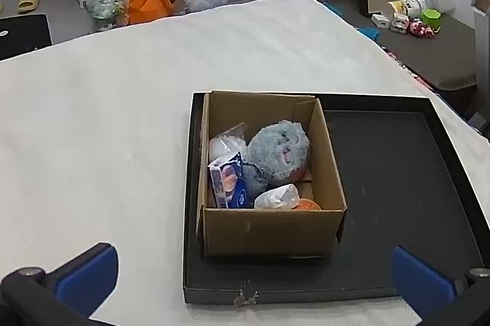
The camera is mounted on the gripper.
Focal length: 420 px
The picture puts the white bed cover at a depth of 22 inches.
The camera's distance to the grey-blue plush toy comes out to 20 inches.
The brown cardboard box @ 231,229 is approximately 6 inches in width.
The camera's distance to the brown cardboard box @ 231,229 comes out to 17 inches.
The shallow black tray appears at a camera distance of 23 inches.
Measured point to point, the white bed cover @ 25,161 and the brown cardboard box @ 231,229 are 14 inches apart.
